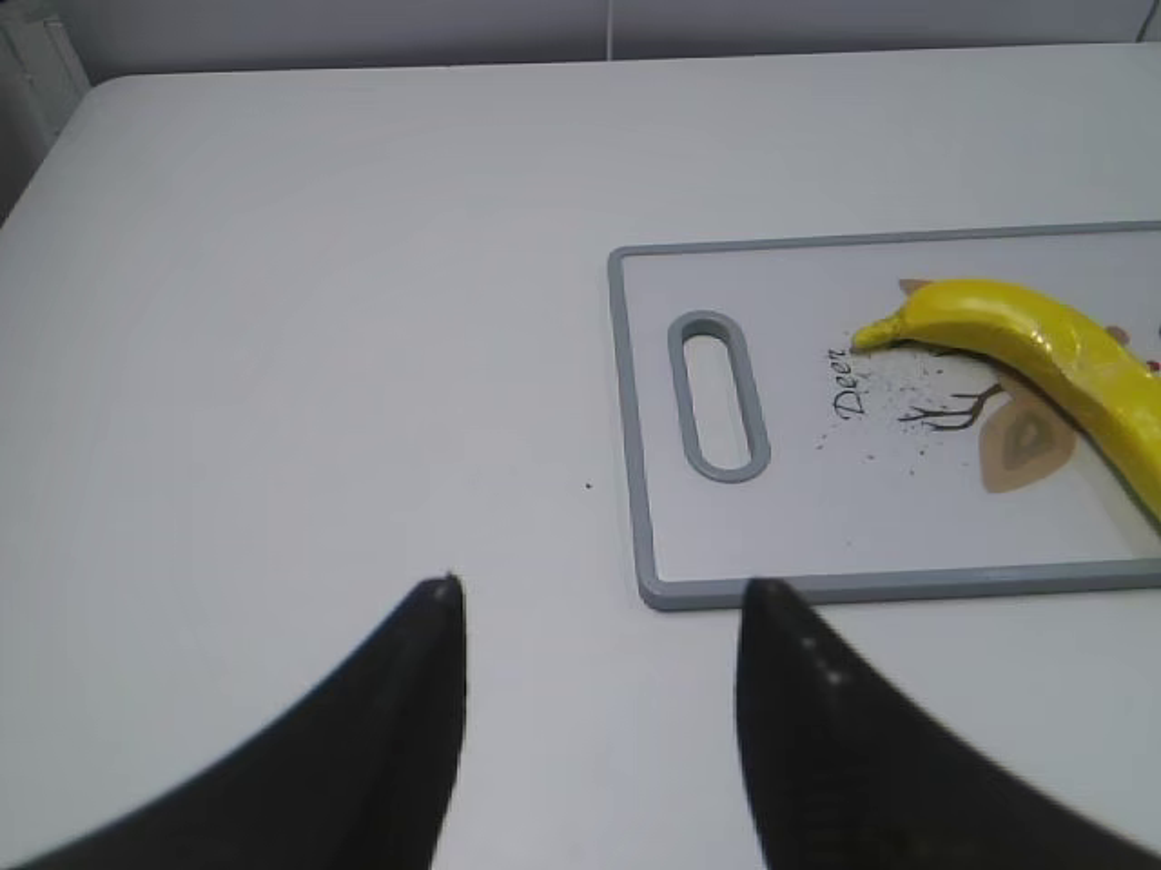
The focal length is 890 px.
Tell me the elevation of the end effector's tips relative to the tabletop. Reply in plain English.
The tips are 229 mm up.
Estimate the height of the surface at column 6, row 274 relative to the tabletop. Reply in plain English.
Its height is 0 mm.
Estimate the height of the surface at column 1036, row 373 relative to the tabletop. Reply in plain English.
Its height is 19 mm.
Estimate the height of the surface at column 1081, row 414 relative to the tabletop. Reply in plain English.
Its height is 18 mm.
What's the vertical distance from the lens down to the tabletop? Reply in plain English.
The camera is at 342 mm.
